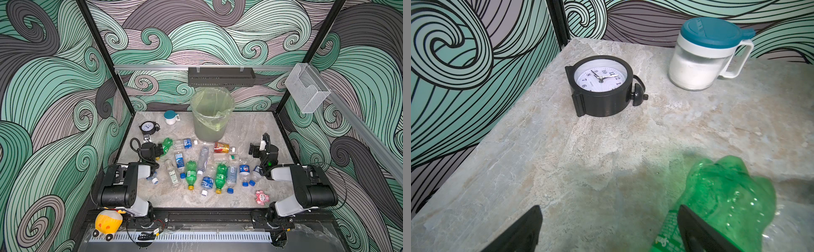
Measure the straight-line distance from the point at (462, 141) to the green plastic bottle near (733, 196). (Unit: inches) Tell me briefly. ~14.3 in
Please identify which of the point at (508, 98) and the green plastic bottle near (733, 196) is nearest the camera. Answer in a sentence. The green plastic bottle near (733, 196) is nearer the lens.
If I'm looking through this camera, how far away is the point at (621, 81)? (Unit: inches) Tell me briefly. Around 8.9 in.
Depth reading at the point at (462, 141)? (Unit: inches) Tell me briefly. 9.2 in or so.
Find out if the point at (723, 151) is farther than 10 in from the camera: No.
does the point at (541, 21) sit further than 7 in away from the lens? Yes.
